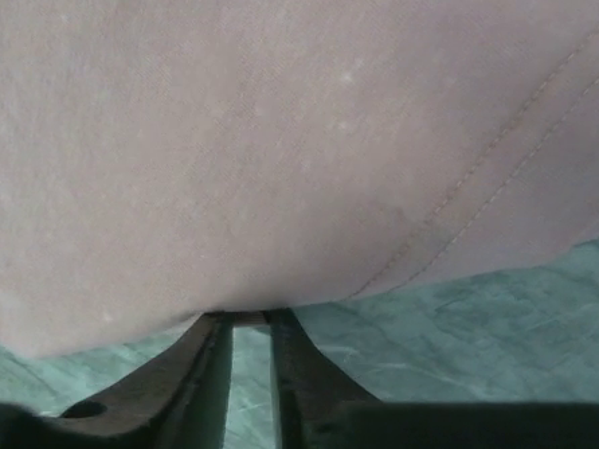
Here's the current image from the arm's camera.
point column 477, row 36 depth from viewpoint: 10.3 centimeters
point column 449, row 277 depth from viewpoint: 12.8 centimeters
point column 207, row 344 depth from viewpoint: 10.7 centimeters
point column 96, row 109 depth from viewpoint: 12.8 centimeters
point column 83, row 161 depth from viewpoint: 13.6 centimeters
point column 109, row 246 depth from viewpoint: 14.8 centimeters
